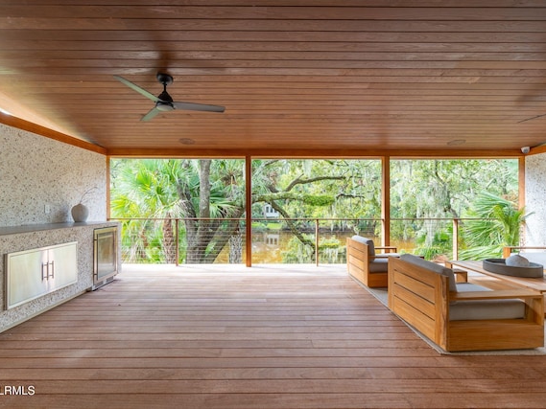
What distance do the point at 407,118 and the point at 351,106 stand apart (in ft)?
3.11

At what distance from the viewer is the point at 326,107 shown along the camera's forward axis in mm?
3648

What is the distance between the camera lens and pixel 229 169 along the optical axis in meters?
7.13

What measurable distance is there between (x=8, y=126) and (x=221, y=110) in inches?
93.6

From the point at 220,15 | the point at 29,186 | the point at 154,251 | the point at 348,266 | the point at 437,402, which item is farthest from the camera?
the point at 154,251

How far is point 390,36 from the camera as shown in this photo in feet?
7.88

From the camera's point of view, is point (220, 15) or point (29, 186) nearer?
point (220, 15)

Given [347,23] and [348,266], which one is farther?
[348,266]

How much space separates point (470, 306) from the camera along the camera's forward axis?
2.15 m

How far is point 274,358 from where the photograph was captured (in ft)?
6.57

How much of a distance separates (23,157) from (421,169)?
8348 mm

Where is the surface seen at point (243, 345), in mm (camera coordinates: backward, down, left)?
(-2190, 1161, 248)

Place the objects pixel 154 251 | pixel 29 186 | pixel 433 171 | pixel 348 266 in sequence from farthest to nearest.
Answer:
pixel 433 171, pixel 154 251, pixel 348 266, pixel 29 186

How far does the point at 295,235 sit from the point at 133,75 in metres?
5.47

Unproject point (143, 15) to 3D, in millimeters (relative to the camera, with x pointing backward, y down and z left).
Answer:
(-2156, -1548, 1063)

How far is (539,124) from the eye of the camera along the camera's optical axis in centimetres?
423

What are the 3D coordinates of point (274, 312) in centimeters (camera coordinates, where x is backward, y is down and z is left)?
(-286, 116, -2)

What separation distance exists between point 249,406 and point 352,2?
2908mm

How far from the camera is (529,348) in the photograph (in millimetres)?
2146

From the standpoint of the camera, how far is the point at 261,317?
8.97 feet

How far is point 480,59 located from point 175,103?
312 cm

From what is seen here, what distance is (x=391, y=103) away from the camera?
3549mm
